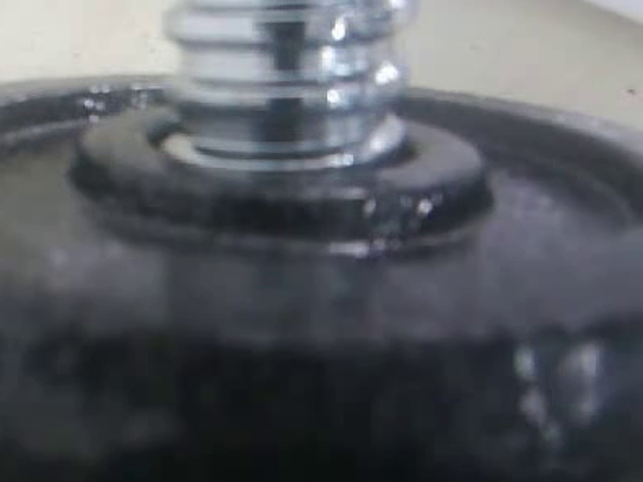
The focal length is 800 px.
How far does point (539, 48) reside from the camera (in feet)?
0.607

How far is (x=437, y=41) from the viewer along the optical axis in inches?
7.32

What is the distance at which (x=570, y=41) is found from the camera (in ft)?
0.607

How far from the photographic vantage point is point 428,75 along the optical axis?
18.6cm

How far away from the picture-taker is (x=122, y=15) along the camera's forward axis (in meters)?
0.188

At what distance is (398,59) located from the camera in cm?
18.0

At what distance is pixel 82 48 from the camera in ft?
0.617

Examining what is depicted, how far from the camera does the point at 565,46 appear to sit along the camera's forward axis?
18.5 centimetres
